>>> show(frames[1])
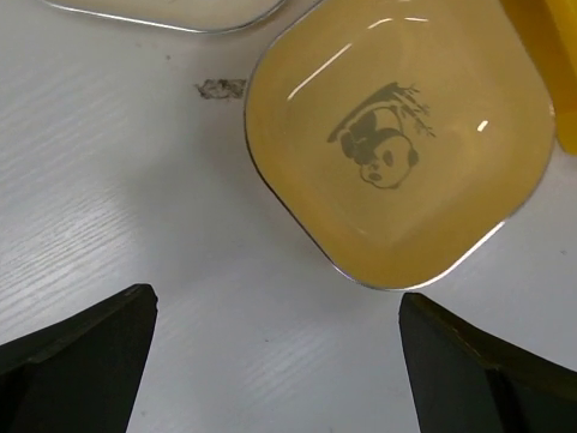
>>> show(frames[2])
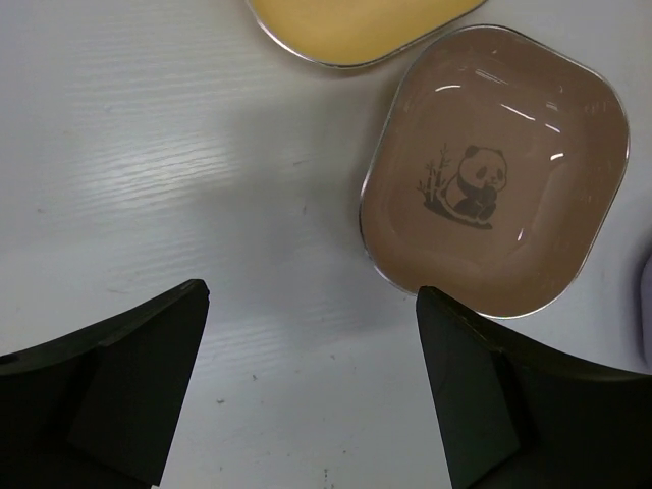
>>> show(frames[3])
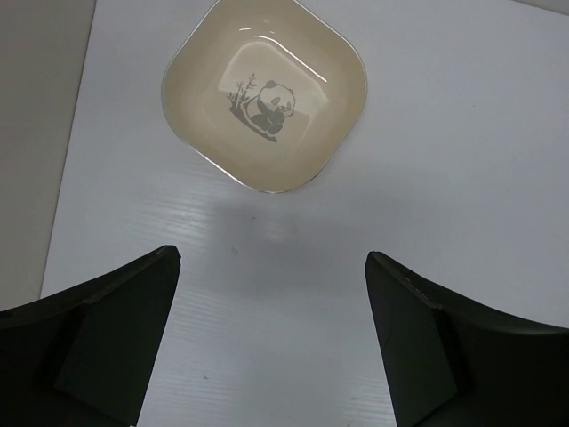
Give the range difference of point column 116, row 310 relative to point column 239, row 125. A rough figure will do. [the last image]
-0.21 metres.

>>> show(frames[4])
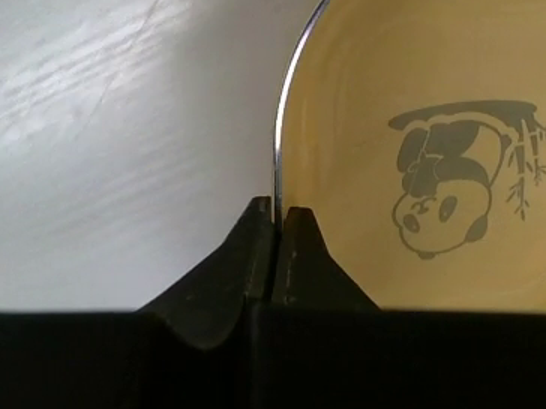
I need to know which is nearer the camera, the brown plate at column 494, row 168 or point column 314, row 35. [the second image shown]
Point column 314, row 35.

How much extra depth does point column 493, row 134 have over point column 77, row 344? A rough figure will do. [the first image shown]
0.17 metres.

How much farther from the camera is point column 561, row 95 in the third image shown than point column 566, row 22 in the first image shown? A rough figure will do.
0.12 metres.

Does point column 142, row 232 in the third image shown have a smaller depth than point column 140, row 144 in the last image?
No.

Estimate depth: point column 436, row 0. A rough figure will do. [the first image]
0.25 metres.

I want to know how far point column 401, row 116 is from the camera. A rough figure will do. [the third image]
0.32 metres.

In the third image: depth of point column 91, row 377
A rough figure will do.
0.09 metres.

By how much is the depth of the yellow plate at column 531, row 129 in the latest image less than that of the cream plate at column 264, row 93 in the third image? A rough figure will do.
0.13 metres.

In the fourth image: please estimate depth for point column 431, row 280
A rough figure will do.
0.19 metres.

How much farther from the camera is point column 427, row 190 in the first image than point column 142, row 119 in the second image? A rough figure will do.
0.06 metres.

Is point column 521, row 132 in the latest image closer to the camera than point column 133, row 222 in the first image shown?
Yes.

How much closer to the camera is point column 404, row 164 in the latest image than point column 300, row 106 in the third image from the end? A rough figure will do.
0.05 metres.

